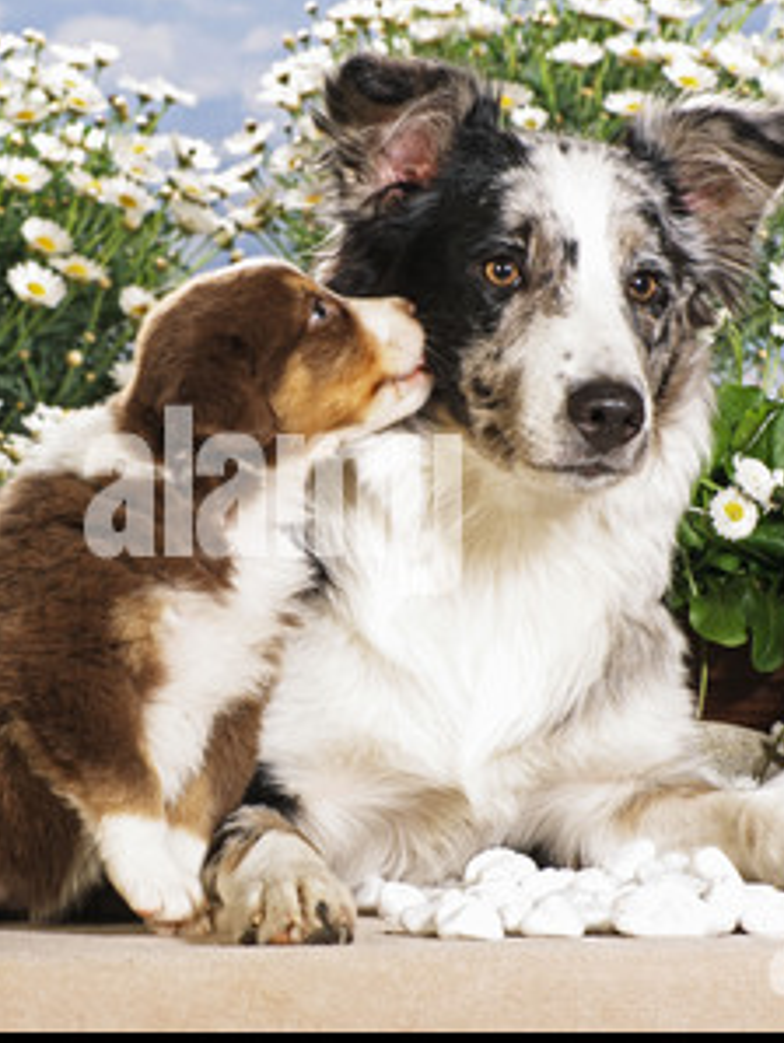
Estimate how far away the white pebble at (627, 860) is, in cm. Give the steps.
Edge pixels: (610, 877), (654, 844)
Real size ≈ 8.1 cm
Size in pixels = √((654 - 610)² + (877 - 844)²) = 55 px
Focal length ≈ 1910 px
Distance from the camera = focal length · real size / size in pixels = 1910 · 8.1 / 55 = 281.3 cm
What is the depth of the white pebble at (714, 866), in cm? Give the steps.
Edge pixels: (693, 851), (743, 883)
Real size ≈ 8.4 cm
Size in pixels = √((743 - 693)² + (883 - 851)²) = 59 px
Distance from the camera = focal length · real size / size in pixels = 1910 · 8.4 / 59 = 271.9 cm
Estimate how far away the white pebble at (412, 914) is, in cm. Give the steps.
Edge pixels: (394, 916), (436, 916)
Real size ≈ 5.6 cm
Size in pixels = 436 - 394 = 42 px
Distance from the camera = focal length · real size / size in pixels = 1910 · 5.6 / 42 = 254.7 cm
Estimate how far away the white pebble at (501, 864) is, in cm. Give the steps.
Edge pixels: (463, 873), (539, 868)
Real size ≈ 11.0 cm
Size in pixels = √((539 - 463)² + (873 - 868)²) = 76 px
Distance from the camera = focal length · real size / size in pixels = 1910 · 11.0 / 76 = 276.4 cm
